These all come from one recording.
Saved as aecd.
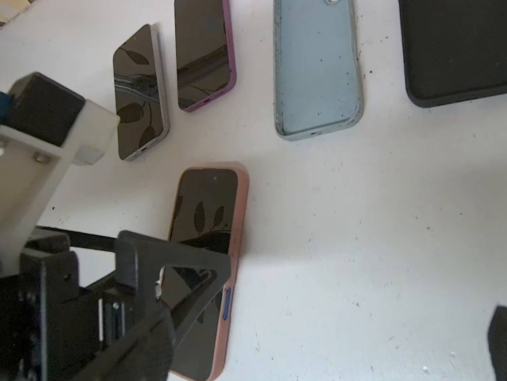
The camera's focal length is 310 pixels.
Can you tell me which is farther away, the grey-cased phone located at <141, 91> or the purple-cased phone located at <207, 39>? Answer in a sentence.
Between the grey-cased phone located at <141, 91> and the purple-cased phone located at <207, 39>, the one lying at greater depth is the grey-cased phone.
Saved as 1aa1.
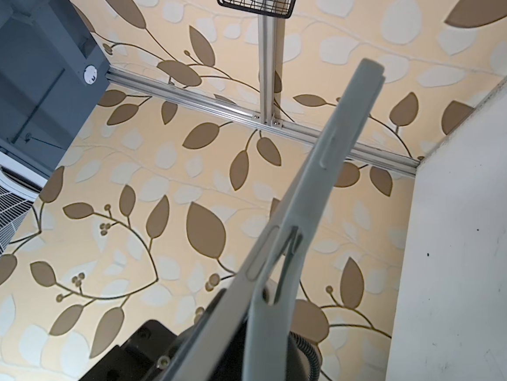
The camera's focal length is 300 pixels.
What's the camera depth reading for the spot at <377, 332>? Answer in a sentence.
Along the camera's viewing axis, the spot at <377, 332> is 67.7 centimeters out.
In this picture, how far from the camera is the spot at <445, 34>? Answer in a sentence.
Relative to the camera, the spot at <445, 34> sits at a depth of 46.8 centimeters.
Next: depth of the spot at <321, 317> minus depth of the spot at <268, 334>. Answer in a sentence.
The spot at <321, 317> sits deeper in the scene than the spot at <268, 334>, by 61.7 centimeters.
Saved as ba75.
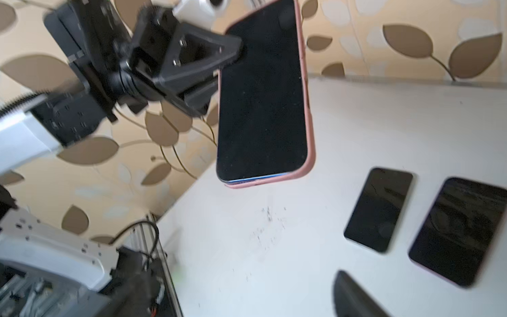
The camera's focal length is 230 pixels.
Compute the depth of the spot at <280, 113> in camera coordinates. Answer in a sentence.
The image puts the spot at <280, 113> at a depth of 16.1 centimeters.
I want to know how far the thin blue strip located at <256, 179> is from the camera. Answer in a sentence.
The thin blue strip located at <256, 179> is at a depth of 15.5 centimeters.
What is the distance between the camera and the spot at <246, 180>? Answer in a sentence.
Judging by eye, the spot at <246, 180> is 15.9 centimeters from the camera.
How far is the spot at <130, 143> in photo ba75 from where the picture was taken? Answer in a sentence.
The z-distance from the camera to the spot at <130, 143> in photo ba75 is 69.9 centimeters.
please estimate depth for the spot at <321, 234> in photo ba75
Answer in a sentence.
The spot at <321, 234> in photo ba75 has a depth from the camera of 43.8 centimeters.
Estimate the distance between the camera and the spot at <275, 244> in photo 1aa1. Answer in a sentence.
The spot at <275, 244> in photo 1aa1 has a depth from the camera of 8.8 centimeters.
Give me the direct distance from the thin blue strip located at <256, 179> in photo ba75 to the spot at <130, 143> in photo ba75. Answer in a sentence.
The direct distance between the thin blue strip located at <256, 179> in photo ba75 and the spot at <130, 143> in photo ba75 works out to 67.1 centimeters.
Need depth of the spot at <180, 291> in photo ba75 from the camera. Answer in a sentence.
The camera sees the spot at <180, 291> in photo ba75 at a depth of 52.0 centimeters.
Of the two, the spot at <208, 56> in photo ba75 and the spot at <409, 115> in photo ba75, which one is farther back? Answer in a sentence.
Between the spot at <208, 56> in photo ba75 and the spot at <409, 115> in photo ba75, the object deeper in the scene is the spot at <409, 115> in photo ba75.
